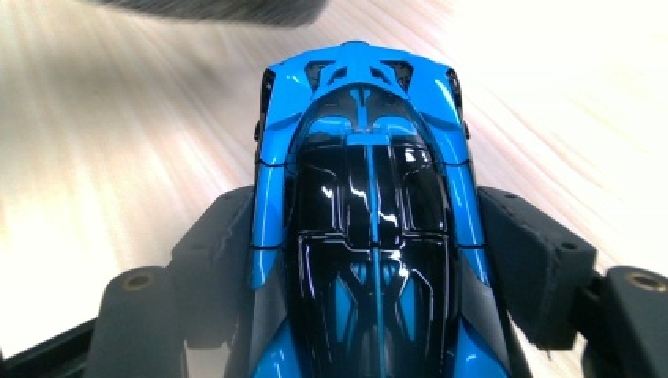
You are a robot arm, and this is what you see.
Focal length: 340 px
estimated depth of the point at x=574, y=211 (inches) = 6.5
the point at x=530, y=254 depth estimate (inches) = 2.7
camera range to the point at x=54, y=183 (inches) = 7.4
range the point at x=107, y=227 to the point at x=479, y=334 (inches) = 7.1
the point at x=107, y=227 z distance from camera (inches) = 6.9
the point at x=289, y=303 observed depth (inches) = 2.9
